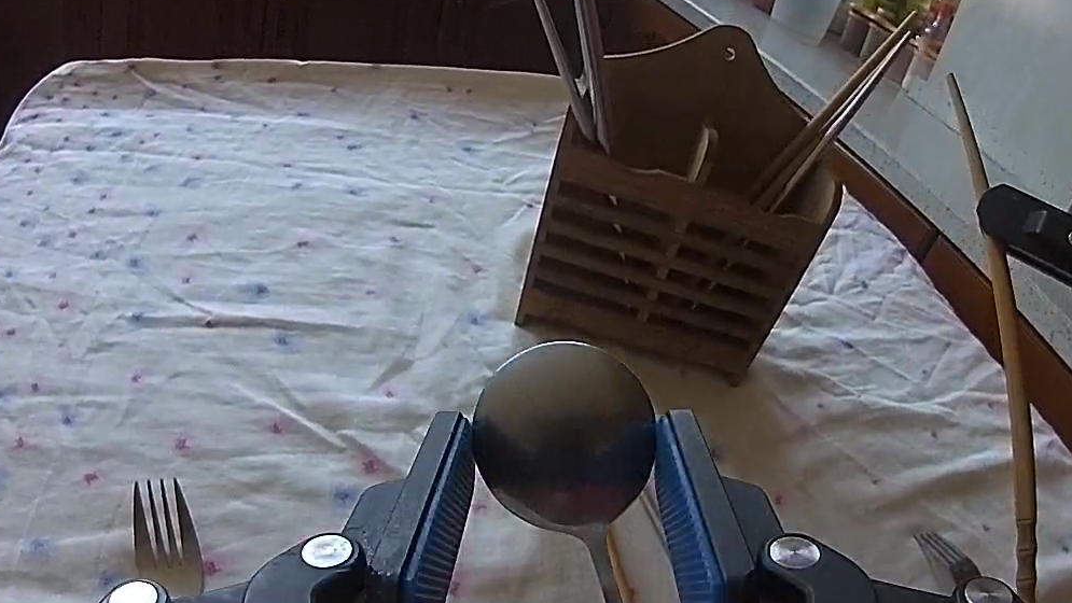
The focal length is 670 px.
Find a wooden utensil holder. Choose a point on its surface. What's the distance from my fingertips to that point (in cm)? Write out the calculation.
Where the fingertips would meet: at (556, 433), depth ~ 13.1 cm
Wooden utensil holder: at (653, 260), depth ~ 34.9 cm
Ahead = object depth - fingertip depth = 34.9 - 13.1 = 21.8 cm
Right of the fingertips ~ 5.1 cm
Down from the fingertips ~ -3.5 cm
Straight-line distance = sqrt(ahead**2 + right**2 + down**2) = sqrt(21.8**2 + 5.1**2 + (-3.5)**2) = 22.7 cm
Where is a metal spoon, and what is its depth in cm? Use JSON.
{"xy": [564, 425], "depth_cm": 11.7}
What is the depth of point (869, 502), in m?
0.332
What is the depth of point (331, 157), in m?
0.474
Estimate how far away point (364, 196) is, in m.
0.444
